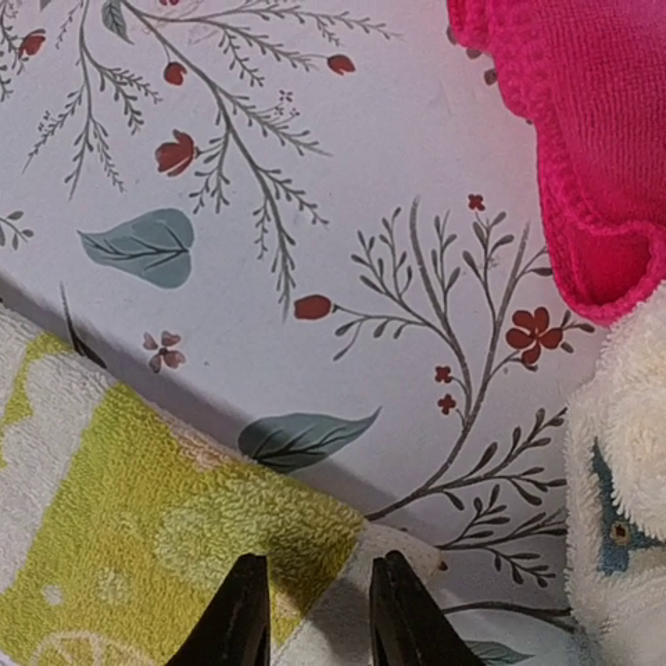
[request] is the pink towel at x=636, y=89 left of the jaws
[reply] No
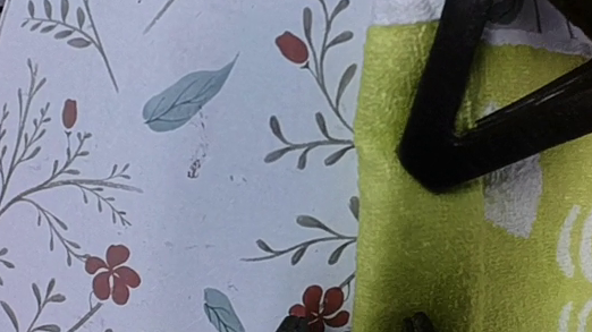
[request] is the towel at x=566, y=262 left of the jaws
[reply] No
